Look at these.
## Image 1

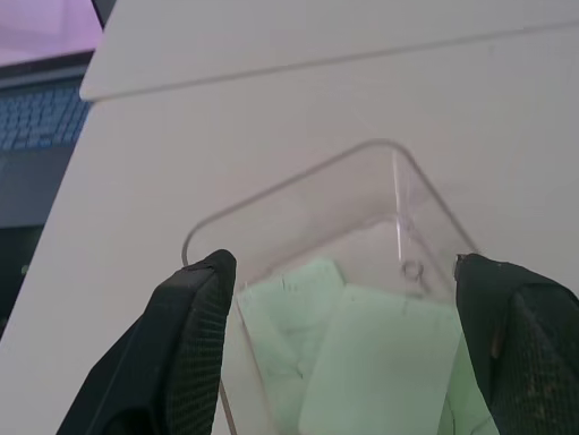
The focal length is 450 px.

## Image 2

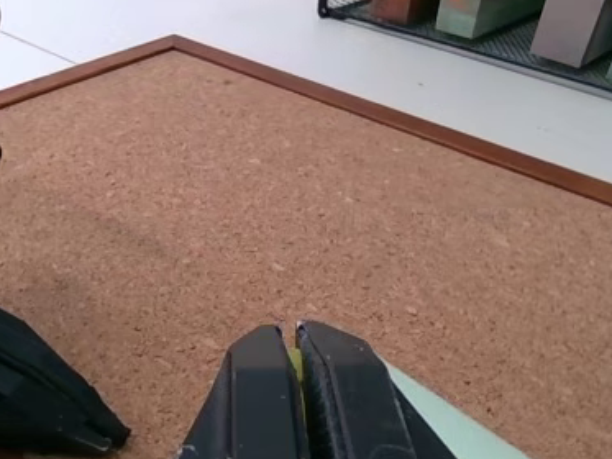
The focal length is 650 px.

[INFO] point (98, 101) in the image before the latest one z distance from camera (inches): 15.4
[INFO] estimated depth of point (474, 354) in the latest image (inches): 8.6
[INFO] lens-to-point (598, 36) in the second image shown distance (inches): 18.3
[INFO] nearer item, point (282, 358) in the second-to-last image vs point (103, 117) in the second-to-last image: point (282, 358) in the second-to-last image
